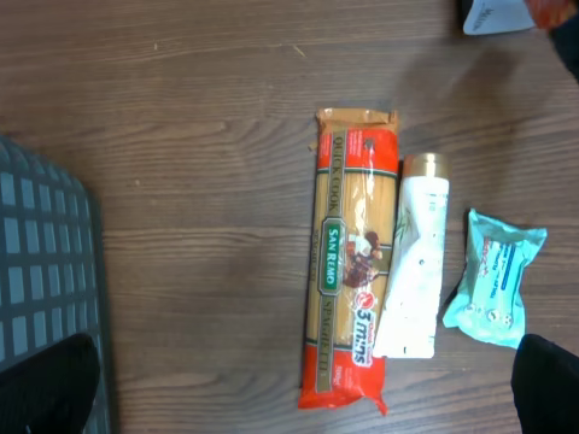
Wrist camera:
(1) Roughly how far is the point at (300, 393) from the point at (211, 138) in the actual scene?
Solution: The distance is about 30.0 cm.
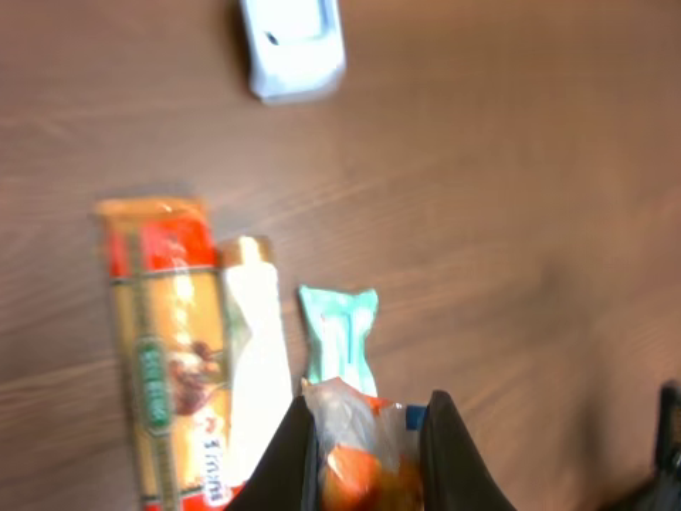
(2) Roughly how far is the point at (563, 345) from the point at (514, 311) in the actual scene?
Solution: The distance is about 9.4 cm.
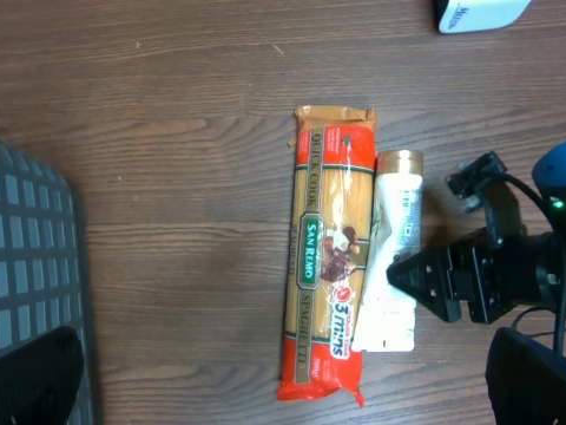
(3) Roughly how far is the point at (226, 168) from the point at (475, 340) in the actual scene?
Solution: The distance is about 33.9 cm.
